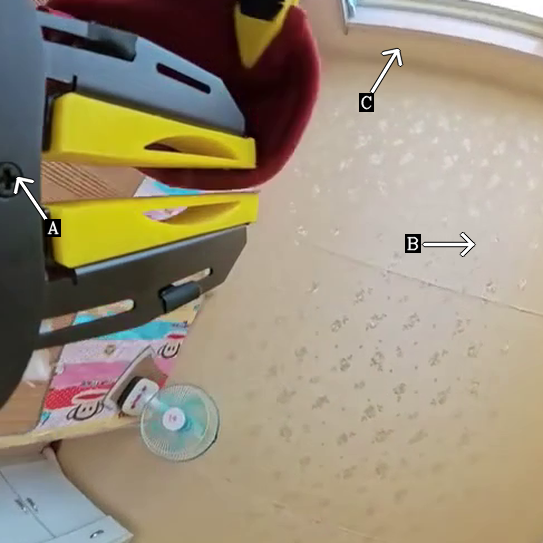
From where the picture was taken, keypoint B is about 154 centimeters away.
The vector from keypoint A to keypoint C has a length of 238 centimeters.
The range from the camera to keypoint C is 169 centimeters.
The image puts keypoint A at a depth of 4 centimeters.
